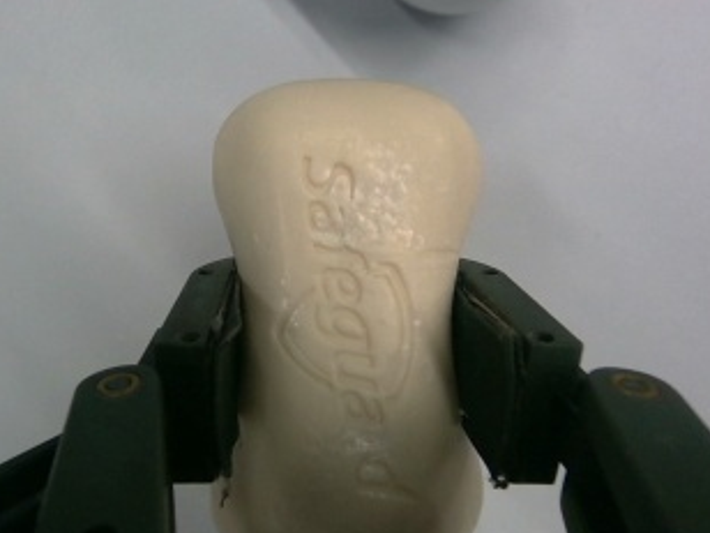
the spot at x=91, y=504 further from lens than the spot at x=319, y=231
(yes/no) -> No
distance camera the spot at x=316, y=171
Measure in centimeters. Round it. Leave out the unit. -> 8
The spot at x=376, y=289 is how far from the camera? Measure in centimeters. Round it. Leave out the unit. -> 8
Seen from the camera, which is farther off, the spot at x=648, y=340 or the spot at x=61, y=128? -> spot at x=648, y=340
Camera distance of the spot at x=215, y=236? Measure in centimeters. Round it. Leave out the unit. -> 18
